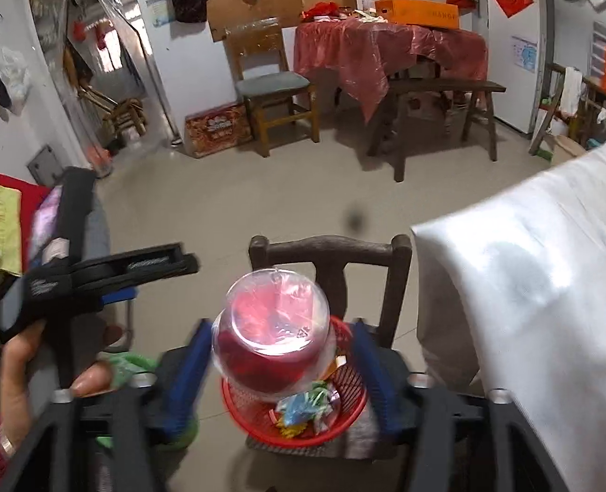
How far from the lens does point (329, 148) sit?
1.68 meters

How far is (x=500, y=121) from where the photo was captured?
1919 mm

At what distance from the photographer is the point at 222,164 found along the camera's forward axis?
1.71m

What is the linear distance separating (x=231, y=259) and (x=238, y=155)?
2.964 feet

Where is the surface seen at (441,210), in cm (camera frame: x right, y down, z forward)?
(64.0, -16.3, 121.3)

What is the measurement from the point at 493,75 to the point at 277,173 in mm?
2081

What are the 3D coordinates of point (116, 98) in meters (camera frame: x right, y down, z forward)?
(-1.952, -1.600, 2.299)

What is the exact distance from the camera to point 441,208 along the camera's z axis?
1218mm

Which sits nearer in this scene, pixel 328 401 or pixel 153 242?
pixel 328 401

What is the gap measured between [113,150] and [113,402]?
3.08 m

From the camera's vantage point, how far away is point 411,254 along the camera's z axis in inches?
16.01

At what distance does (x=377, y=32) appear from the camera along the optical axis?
97.2 centimetres

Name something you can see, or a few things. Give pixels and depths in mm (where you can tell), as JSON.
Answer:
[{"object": "red basket", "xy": [296, 424]}, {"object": "clear cup", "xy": [272, 331]}, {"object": "dark wooden bench", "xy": [441, 90], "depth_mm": 1230}, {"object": "red-draped table", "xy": [385, 45], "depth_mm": 1022}, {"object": "light wooden chair", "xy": [273, 83], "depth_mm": 1469}]

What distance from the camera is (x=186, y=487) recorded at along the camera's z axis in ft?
1.76

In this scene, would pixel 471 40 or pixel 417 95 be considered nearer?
pixel 471 40

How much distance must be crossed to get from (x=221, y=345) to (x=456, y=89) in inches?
66.61

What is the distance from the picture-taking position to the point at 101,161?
1879 mm

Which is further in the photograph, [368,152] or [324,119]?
[324,119]
